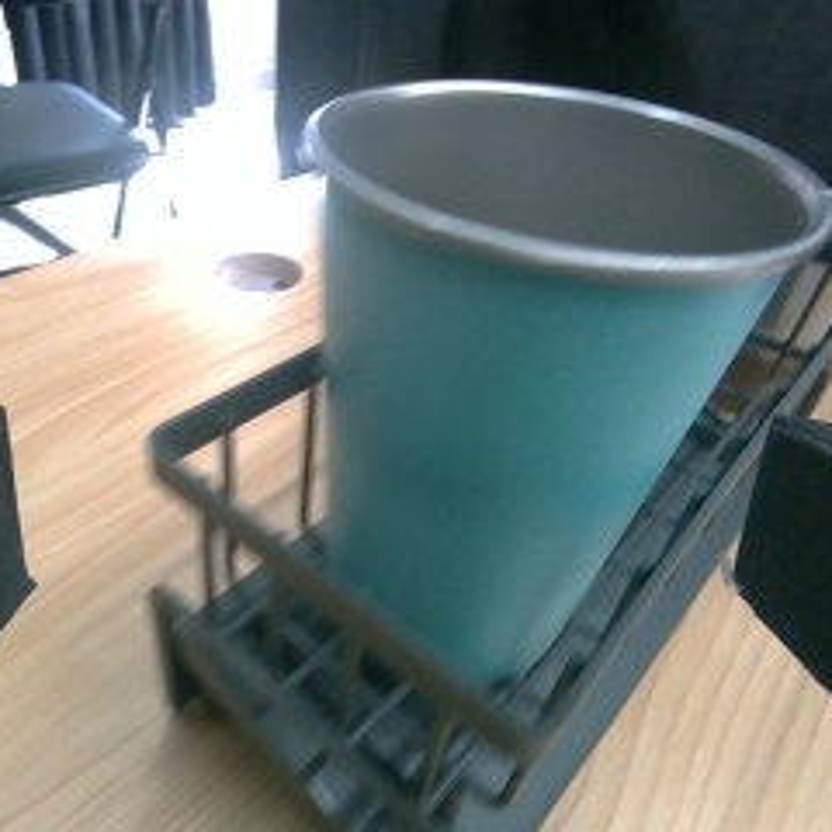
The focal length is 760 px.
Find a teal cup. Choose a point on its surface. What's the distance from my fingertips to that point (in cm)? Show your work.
Where the fingertips would meet: at (372, 466), depth ≈ 11.4 cm
Teal cup: at (521, 362), depth ≈ 10.9 cm
Ahead = object depth - fingertip depth = 10.9 - 11.4 = -0.5 cm
Right of the fingertips ≈ 2.1 cm
Down from the fingertips ≈ -1.5 cm
Total distance = sqrt(ahead^2 + right^2 + down^2) = sqrt((-0.5)^2 + 2.1^2 + (-1.5)^2) = 2.6 cm
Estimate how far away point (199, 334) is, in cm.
37.3
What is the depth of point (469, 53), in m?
1.434
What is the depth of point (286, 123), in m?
1.480
